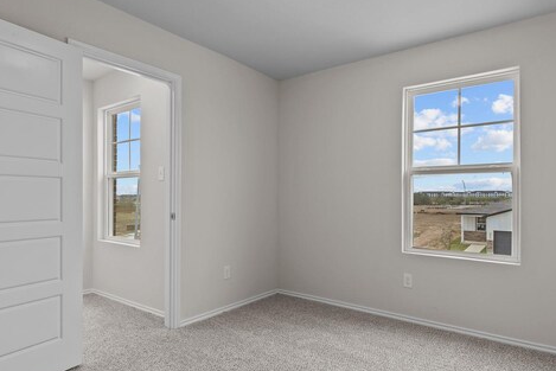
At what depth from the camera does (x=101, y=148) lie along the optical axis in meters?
4.22

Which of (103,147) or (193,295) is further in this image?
(103,147)

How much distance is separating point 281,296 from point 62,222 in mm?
2415

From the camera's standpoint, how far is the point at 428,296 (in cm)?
305

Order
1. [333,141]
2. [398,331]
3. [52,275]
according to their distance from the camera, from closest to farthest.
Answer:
1. [52,275]
2. [398,331]
3. [333,141]

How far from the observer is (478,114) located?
2.93 m

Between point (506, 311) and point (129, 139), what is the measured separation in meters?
3.91

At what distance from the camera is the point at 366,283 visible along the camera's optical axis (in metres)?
3.44

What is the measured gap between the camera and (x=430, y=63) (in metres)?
3.11

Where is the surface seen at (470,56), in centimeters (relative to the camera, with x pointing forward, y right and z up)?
(291, 157, 105)

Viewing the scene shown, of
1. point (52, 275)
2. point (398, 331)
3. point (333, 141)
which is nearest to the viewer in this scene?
point (52, 275)

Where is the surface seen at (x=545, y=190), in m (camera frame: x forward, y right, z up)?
(2.52, 1.94, -0.04)

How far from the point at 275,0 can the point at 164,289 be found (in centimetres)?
262

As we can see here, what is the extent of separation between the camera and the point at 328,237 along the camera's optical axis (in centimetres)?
373

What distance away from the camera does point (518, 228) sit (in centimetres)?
265

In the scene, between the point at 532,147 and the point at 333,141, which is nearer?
the point at 532,147

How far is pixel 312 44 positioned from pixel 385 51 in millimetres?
693

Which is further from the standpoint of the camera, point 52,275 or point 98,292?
point 98,292

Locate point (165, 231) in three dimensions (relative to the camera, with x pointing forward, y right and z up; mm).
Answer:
(3270, -1006, -421)

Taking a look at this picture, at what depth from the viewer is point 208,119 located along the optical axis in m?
3.41

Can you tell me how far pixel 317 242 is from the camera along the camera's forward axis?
12.6 feet

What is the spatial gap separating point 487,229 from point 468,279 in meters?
0.44

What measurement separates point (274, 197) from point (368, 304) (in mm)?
1556
